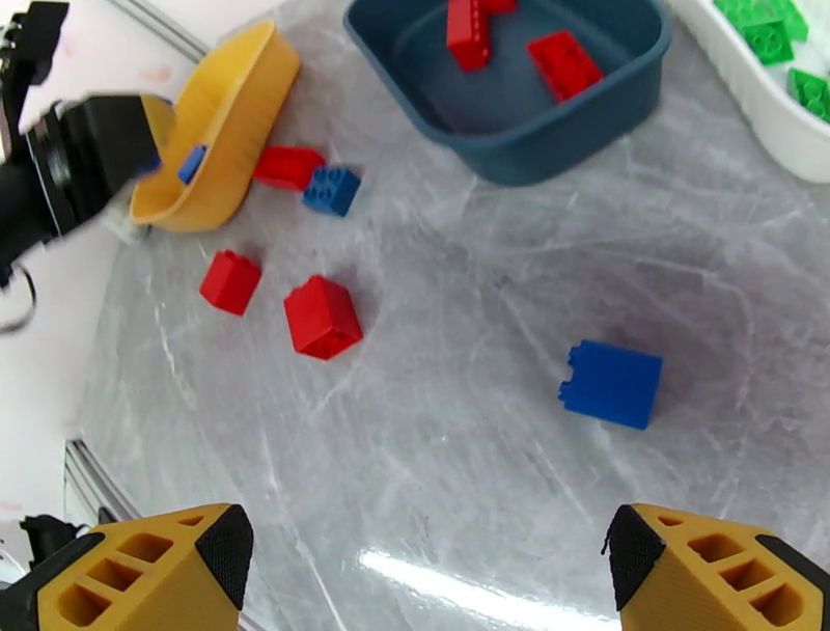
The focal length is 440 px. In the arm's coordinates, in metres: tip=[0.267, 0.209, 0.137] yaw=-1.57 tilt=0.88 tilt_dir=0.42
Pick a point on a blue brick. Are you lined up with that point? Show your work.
Blue brick: at (188, 165)
Going straight down, the gripper lands at: (548, 486)
Gap right in the image: about -0.307 m
Gap up in the image: about 0.280 m
Image right, in the arm's axes = (cos(yaw), sin(yaw)) = (cos(-1.57), sin(-1.57)) = (0.001, -1.000)
Image up, in the arm's axes = (-sin(yaw), cos(yaw)) = (1.000, 0.001)
Move = gap right * image right + gap up * image up = -0.307 * (0.001, -1.000) + 0.280 * (1.000, 0.001) = (0.280, 0.307) m
Target = tip + move = (0.267, 0.209) + (0.280, 0.307) = (0.547, 0.516) m
Length of the move = sqrt(0.280^2 + 0.307^2) = 0.416 m
Lined up (within 0.02 m)? 0.416 >= 0.02, so no
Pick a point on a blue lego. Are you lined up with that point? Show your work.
Blue lego: at (612, 386)
Going straight down, the gripper lands at: (548, 486)
Gap right in the image: about 0.037 m
Gap up in the image: about 0.044 m
Image right, in the arm's axes = (cos(yaw), sin(yaw)) = (cos(-1.57), sin(-1.57)) = (0.001, -1.000)
Image up, in the arm's axes = (-sin(yaw), cos(yaw)) = (1.000, 0.001)
Move = gap right * image right + gap up * image up = 0.037 * (0.001, -1.000) + 0.044 * (1.000, 0.001) = (0.044, -0.037) m
Target = tip + move = (0.267, 0.209) + (0.044, -0.037) = (0.311, 0.172) m
Length of the move = sqrt(0.044^2 + (-0.037)^2) = 0.057 m
Lined up (within 0.02 m)? 0.057 >= 0.02, so no
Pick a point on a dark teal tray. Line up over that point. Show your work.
Dark teal tray: at (497, 114)
Going straight down, the gripper lands at: (548, 486)
Gap right in the image: about -0.009 m
Gap up in the image: about 0.228 m
Image right, in the arm's axes = (cos(yaw), sin(yaw)) = (cos(-1.57), sin(-1.57)) = (0.001, -1.000)
Image up, in the arm's axes = (-sin(yaw), cos(yaw)) = (1.000, 0.001)
Move = gap right * image right + gap up * image up = -0.009 * (0.001, -1.000) + 0.228 * (1.000, 0.001) = (0.228, 0.009) m
Target = tip + move = (0.267, 0.209) + (0.228, 0.009) = (0.495, 0.218) m
Length of the move = sqrt(0.228^2 + 0.009^2) = 0.228 m
Lined up before moving (within 0.02 m)? 0.228 >= 0.02, so no
